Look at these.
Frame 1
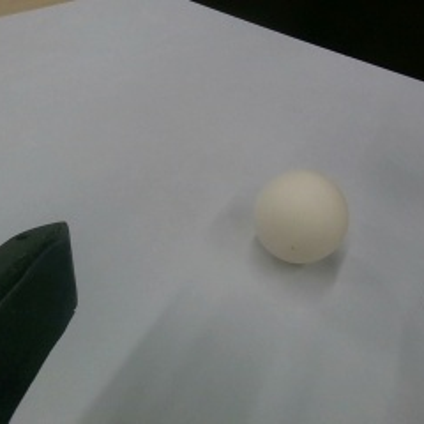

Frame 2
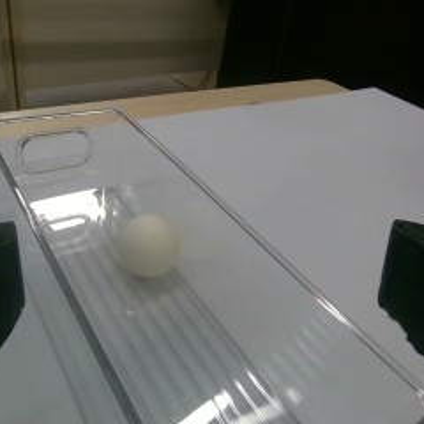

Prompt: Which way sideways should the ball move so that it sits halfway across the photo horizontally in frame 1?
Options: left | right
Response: left

